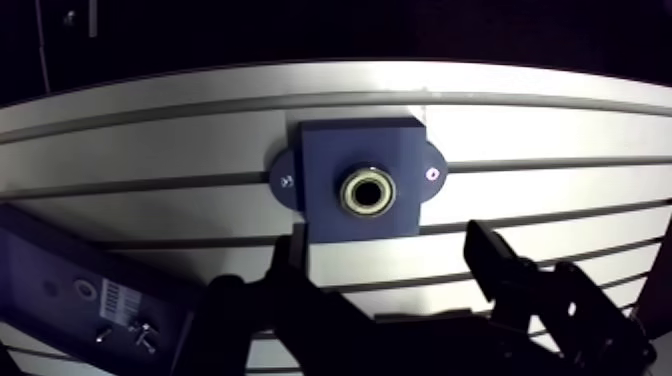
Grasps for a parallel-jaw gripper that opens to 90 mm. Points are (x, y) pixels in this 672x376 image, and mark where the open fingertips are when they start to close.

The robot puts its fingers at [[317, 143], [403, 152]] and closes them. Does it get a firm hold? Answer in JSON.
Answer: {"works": false, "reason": "too_narrow"}

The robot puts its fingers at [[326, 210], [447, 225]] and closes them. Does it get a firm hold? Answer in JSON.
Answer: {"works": false, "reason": "finger_hits_object"}

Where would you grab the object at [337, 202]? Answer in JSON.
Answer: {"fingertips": [[292, 180], [427, 171]]}

